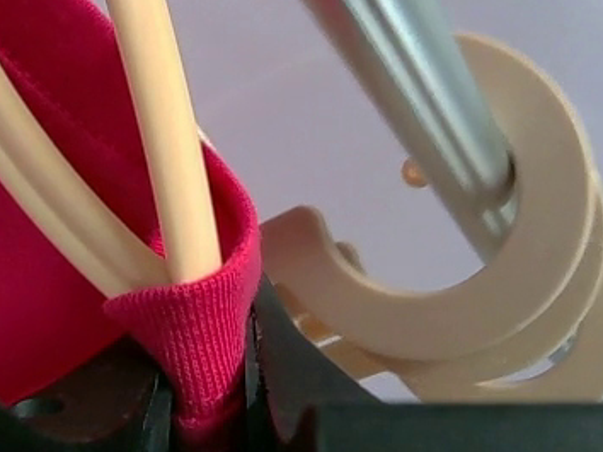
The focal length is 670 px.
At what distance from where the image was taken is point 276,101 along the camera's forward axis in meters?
0.554

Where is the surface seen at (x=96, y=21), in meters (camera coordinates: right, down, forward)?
(-0.037, -0.037, 0.118)

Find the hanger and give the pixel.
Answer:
(123, 45)

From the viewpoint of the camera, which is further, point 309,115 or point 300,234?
point 309,115

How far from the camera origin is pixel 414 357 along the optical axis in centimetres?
16.8

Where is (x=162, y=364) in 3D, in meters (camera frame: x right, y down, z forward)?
(-0.019, 0.018, 0.088)

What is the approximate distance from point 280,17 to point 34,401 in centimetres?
50.6

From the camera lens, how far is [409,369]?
0.571ft

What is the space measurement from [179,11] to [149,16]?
50.3 cm

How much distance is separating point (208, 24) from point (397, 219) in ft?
0.743

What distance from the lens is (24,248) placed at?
5.83 inches

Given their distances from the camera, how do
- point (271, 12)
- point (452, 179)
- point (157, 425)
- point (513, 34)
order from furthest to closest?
1. point (271, 12)
2. point (513, 34)
3. point (452, 179)
4. point (157, 425)

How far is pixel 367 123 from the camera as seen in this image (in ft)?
1.773

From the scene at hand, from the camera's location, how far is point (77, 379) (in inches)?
3.24

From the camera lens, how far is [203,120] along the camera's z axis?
1.885 feet

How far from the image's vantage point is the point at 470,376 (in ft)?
0.572

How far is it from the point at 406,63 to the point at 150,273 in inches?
2.48

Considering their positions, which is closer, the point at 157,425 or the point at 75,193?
the point at 157,425
